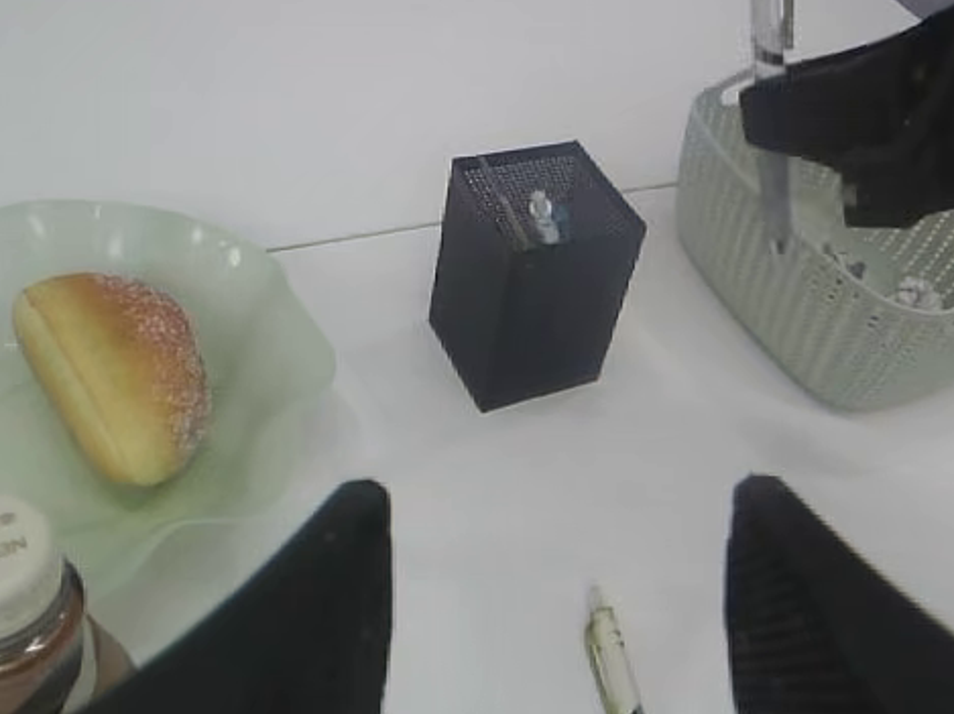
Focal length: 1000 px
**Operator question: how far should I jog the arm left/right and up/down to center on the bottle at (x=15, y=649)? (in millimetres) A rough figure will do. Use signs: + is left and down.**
[+129, +96]

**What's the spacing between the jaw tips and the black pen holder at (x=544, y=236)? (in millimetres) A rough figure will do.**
327

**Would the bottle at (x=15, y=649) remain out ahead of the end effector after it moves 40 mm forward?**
Yes.

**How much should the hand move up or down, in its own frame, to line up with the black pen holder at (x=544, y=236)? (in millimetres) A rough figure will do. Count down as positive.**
+67

